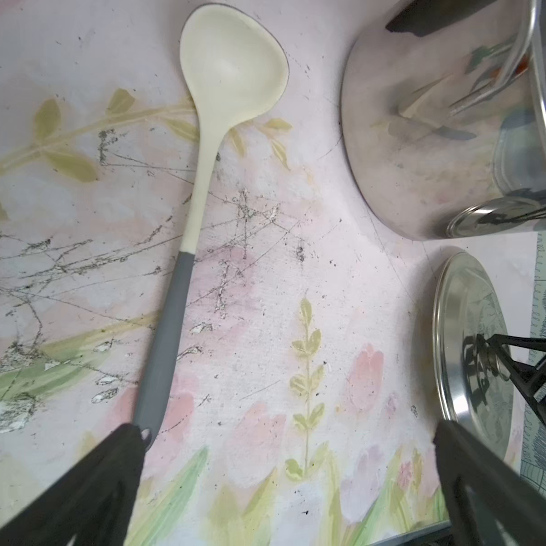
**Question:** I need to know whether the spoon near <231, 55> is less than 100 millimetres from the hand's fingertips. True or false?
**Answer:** false

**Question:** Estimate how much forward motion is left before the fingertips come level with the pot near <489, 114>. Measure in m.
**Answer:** 0.165 metres

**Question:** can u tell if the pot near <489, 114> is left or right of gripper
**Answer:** right

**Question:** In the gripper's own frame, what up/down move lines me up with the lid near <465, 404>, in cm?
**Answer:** 20.8 centimetres down

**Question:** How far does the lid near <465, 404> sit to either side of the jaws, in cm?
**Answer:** 20.7 centimetres to the right

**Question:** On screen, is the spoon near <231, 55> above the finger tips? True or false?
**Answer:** true

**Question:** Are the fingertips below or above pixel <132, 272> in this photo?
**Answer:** below

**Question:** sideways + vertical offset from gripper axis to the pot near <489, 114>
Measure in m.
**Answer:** 0.136 metres to the right, then 0.080 metres up

